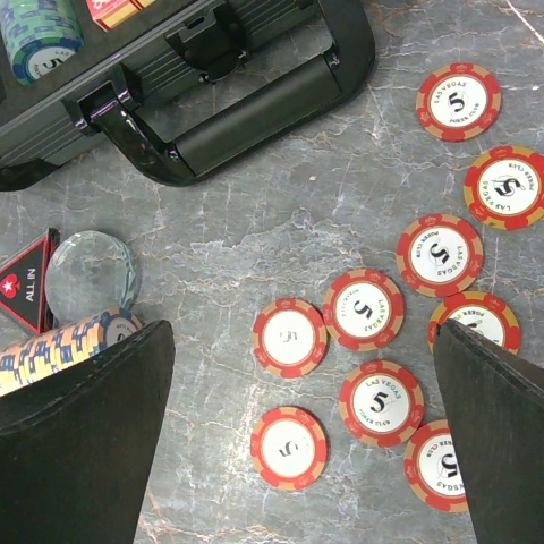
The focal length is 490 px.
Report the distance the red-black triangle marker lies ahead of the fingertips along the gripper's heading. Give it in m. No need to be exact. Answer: 0.10 meters
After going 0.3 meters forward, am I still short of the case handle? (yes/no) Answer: No
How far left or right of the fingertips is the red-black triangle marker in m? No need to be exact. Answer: Left by 0.18 meters
